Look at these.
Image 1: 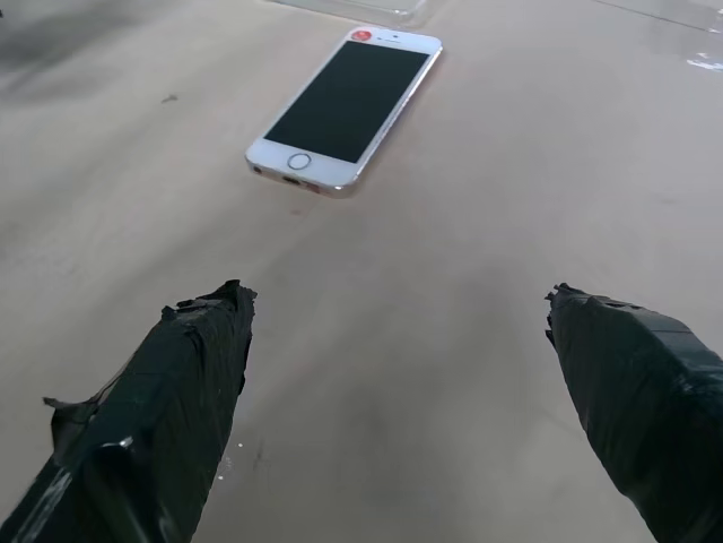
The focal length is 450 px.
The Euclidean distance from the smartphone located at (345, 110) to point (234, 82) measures 69 millimeters.
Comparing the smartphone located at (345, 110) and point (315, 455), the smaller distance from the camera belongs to point (315, 455).
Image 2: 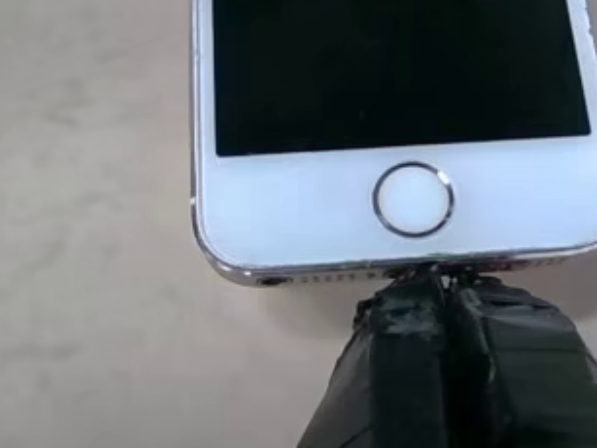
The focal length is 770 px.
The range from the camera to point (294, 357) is 113 millimeters.
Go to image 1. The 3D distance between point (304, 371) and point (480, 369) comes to 54 millimeters.
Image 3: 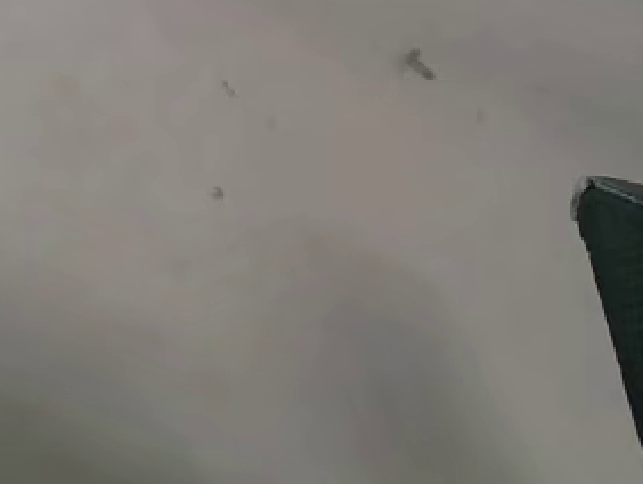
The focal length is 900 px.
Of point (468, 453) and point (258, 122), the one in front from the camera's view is point (468, 453).
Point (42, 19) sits 166 millimeters from the camera.
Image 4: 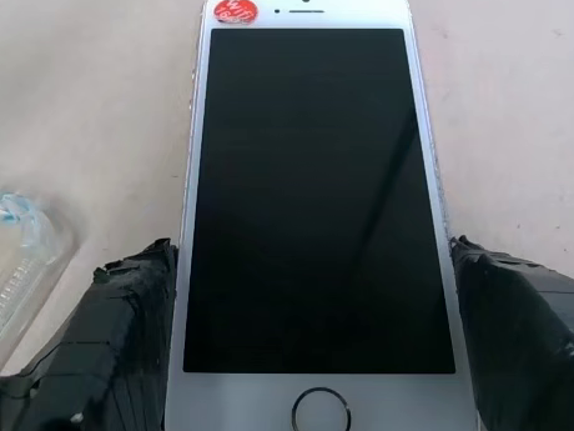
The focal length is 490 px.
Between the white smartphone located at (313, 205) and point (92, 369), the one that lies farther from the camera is the white smartphone located at (313, 205).
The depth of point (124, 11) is 131 millimeters.
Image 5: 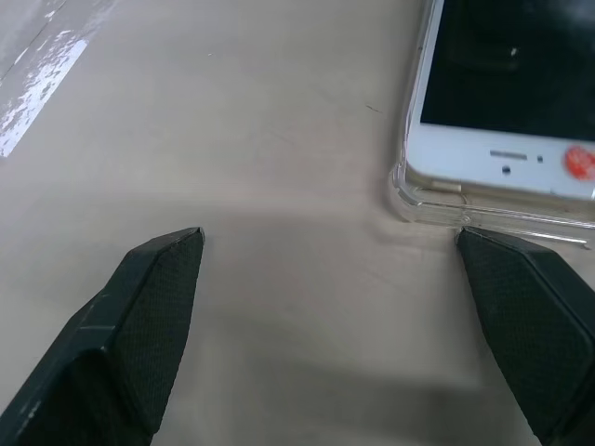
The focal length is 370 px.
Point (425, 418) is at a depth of 82 millimeters.
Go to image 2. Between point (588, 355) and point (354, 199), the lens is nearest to point (588, 355).
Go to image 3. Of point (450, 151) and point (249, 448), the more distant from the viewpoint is point (450, 151).
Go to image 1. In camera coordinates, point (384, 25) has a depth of 245 millimeters.
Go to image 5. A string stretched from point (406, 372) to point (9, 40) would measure 218 millimeters.
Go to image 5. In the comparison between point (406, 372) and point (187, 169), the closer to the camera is point (406, 372).
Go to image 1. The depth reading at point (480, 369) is 132 millimeters.
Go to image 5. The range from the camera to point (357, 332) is 93 millimeters.
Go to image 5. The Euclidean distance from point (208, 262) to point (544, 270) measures 81 millimeters.
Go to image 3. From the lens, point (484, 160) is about 164 millimeters away.
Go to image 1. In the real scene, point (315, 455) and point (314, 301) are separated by 53 millimeters, point to point.
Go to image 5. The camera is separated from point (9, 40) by 169 millimeters.
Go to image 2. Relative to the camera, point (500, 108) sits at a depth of 106 millimeters.
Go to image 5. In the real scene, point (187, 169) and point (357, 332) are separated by 74 millimeters, point to point.
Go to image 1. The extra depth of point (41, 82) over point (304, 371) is 115 millimeters.
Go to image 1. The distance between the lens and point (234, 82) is 235 millimeters.
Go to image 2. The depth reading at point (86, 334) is 115 millimeters.
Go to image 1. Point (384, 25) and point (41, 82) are 200 millimeters apart.
